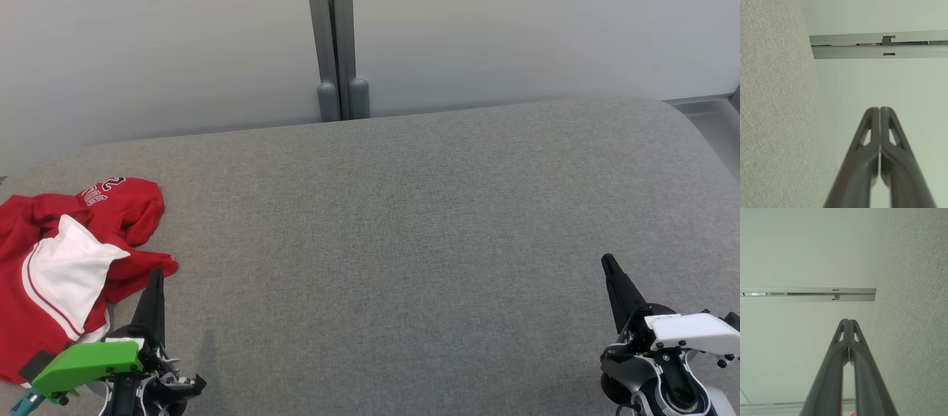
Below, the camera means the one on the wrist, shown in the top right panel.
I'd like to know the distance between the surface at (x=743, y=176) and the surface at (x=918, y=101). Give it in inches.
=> 25.0
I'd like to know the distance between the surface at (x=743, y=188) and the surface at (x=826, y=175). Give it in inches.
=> 9.3
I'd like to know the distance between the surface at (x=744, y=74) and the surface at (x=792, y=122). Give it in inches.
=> 4.2
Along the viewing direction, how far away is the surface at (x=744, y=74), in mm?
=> 222
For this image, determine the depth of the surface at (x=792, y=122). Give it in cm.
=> 31.4
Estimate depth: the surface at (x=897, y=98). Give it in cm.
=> 76.4
